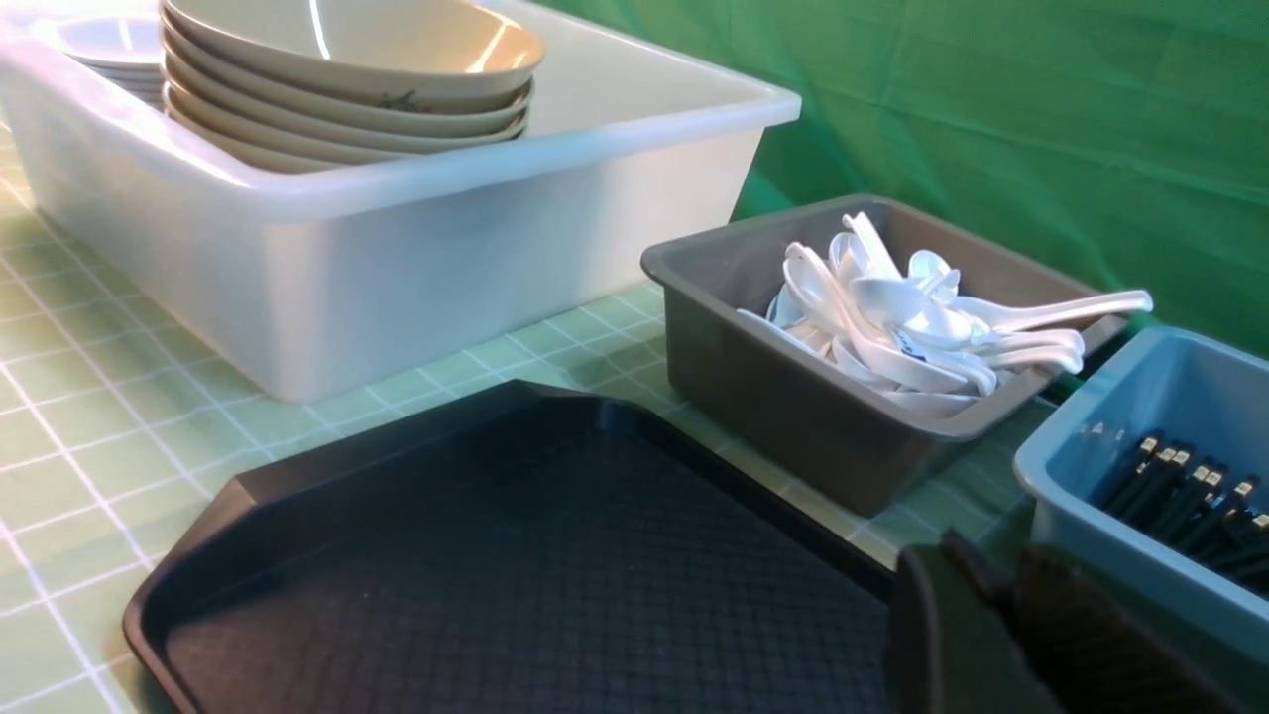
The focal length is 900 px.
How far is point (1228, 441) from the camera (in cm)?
55.2
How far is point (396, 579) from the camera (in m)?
0.41
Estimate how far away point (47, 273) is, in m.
0.58
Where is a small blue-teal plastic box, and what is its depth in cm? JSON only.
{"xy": [1119, 535], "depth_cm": 40.3}
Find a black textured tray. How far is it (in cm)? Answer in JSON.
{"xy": [516, 576], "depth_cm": 42.2}
